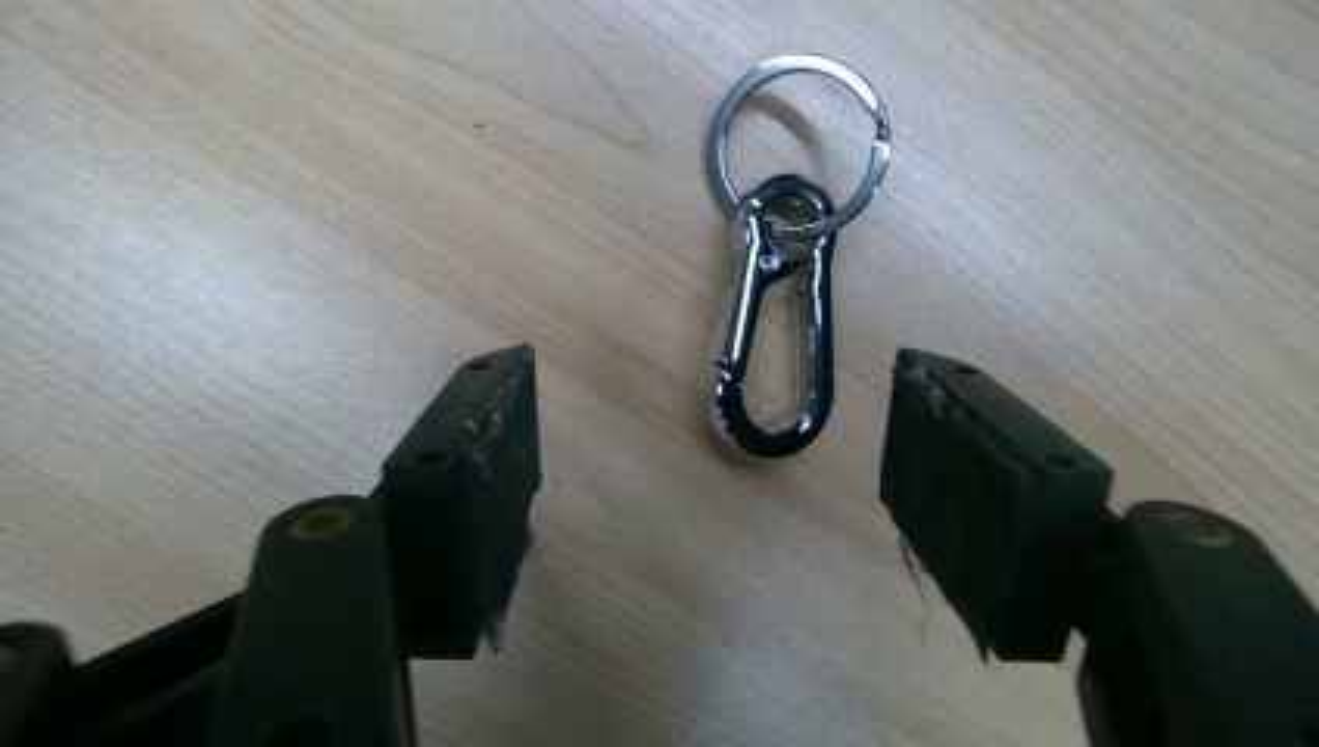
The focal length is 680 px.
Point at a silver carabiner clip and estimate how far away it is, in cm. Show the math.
Location: (766, 266)
Endpoints: (771, 456), (777, 179)
Span in the image = √((777 - 771)² + (456 - 179)²) = 277 px
Real span ≈ 4.9 cm
Distance = focal length × real span / span in the image = 680 × 4.9 / 277 = 12.0 cm
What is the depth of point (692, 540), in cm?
12.4
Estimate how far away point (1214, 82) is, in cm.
12.7
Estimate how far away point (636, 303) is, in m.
0.120
